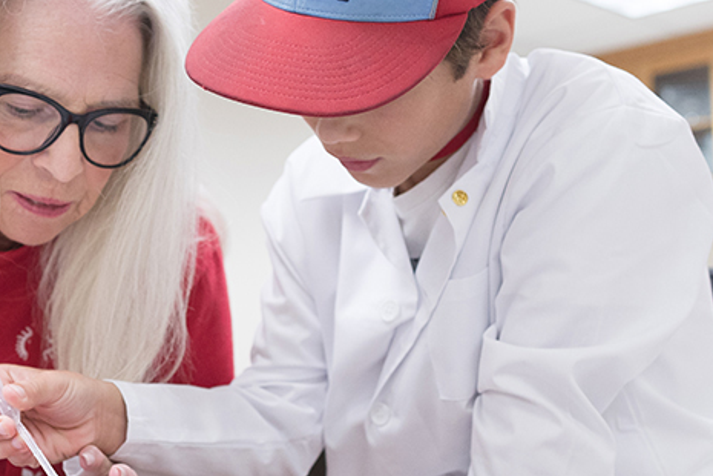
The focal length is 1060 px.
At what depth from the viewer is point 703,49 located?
197 inches

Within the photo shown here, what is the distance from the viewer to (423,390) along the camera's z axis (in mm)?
1012

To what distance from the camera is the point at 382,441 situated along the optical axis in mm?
1031

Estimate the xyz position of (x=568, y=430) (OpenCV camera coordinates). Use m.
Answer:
(0.17, 0.16, 0.90)

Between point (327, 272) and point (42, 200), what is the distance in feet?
1.02

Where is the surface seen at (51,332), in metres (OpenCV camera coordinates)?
(-0.32, 0.10, 1.10)

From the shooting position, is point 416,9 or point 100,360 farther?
point 100,360

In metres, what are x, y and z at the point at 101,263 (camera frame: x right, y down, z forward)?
(-0.27, 0.03, 1.09)

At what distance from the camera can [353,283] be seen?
1.08 metres

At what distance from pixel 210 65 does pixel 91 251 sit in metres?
0.30

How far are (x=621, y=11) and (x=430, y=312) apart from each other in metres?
3.99

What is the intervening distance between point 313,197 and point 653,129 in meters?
0.36

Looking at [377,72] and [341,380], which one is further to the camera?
[341,380]

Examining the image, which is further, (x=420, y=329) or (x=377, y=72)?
(x=420, y=329)

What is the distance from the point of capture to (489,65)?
3.18 ft

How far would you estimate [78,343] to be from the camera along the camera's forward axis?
1.08m

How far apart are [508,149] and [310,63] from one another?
25 centimetres

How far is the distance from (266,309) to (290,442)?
0.57ft

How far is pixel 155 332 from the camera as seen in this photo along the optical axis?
3.63ft

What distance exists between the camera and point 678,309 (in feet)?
3.12

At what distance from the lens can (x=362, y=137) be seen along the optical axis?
937 mm
